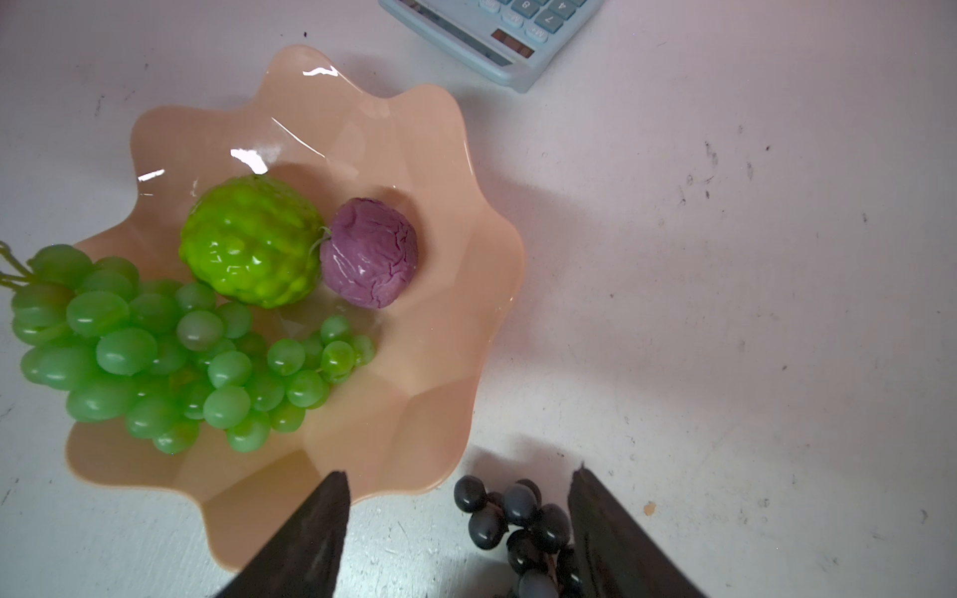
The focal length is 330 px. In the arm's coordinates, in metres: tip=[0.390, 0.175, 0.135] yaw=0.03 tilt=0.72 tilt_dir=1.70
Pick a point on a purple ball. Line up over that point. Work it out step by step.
Purple ball: at (370, 250)
Where the gripper would land: (468, 453)
Offset right in the picture ≈ -0.052 m
Offset up in the picture ≈ 0.094 m
Picture right, in the arm's axes = (cos(yaw), sin(yaw)) = (cos(0.03), sin(0.03)) = (1.000, 0.030)
Picture up, in the arm's axes = (-sin(yaw), cos(yaw)) = (-0.030, 1.000)
Move = offset right × picture right + offset up × picture up = -0.052 × (1.000, 0.030) + 0.094 × (-0.030, 1.000) = (-0.055, 0.092) m
Target = tip + move = (0.390, 0.175) + (-0.055, 0.092) = (0.335, 0.267) m
Length of the move = √((-0.055)² + 0.092²) = 0.107 m
Lined up before the move (within 0.02 m)? 0.107 ≥ 0.02, so no
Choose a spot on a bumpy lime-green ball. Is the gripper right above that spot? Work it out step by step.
Bumpy lime-green ball: at (250, 235)
Where the gripper would land: (468, 453)
Offset right in the picture ≈ -0.109 m
Offset up in the picture ≈ 0.097 m
Picture right, in the arm's axes = (cos(yaw), sin(yaw)) = (cos(0.03), sin(0.03)) = (1.000, 0.030)
Picture up, in the arm's axes = (-sin(yaw), cos(yaw)) = (-0.030, 1.000)
Move = offset right × picture right + offset up × picture up = -0.109 × (1.000, 0.030) + 0.097 × (-0.030, 1.000) = (-0.112, 0.094) m
Target = tip + move = (0.390, 0.175) + (-0.112, 0.094) = (0.278, 0.269) m
Length of the move = √((-0.112)² + 0.094²) = 0.146 m
Lined up (within 0.02 m)? 0.146 ≥ 0.02, so no
